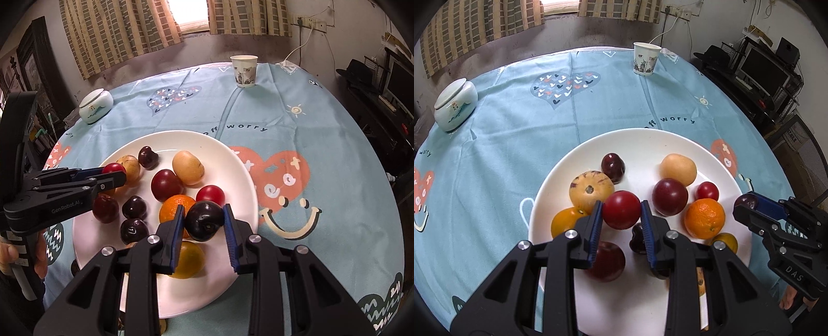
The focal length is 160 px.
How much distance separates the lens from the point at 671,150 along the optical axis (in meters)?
0.210

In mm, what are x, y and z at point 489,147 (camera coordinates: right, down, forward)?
(-219, -28, 197)

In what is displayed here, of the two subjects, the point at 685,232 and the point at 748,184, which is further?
the point at 748,184

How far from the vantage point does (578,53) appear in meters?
0.404

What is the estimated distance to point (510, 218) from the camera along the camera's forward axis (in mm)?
149

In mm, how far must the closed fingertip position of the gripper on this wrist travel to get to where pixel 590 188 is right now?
35

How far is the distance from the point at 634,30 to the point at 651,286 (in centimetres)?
116.0

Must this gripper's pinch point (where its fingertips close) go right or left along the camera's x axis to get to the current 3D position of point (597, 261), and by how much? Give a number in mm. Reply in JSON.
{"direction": "left", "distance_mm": 18}

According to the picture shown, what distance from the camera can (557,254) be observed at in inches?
2.41

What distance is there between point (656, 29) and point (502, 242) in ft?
4.039

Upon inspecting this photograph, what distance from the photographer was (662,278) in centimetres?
12.2

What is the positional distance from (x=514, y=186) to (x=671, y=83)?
40.5 centimetres

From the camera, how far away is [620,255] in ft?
0.390

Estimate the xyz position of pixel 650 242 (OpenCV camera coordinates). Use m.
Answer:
(0.016, 0.043, 0.078)

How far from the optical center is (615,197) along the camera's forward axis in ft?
0.371

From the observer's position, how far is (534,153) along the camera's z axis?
20.4cm

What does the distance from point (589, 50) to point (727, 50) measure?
47.64 inches

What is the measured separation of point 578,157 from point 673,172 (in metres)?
0.106

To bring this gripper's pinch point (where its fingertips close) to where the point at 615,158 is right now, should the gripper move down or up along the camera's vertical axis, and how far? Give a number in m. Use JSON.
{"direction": "up", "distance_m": 0.041}

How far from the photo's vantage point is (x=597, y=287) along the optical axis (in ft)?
0.397

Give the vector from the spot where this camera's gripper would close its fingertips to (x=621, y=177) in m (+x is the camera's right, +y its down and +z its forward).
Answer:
(0.001, -0.019, 0.049)

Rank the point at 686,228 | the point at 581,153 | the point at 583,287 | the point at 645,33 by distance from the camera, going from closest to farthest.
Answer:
1. the point at 583,287
2. the point at 686,228
3. the point at 581,153
4. the point at 645,33

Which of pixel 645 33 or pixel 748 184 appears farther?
pixel 645 33

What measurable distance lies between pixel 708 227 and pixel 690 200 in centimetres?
5.6

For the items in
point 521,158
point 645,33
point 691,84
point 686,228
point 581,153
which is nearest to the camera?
point 686,228

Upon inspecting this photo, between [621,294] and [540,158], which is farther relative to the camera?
[540,158]

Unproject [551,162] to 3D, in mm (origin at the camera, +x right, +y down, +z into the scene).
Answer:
(-92, -3, 199)
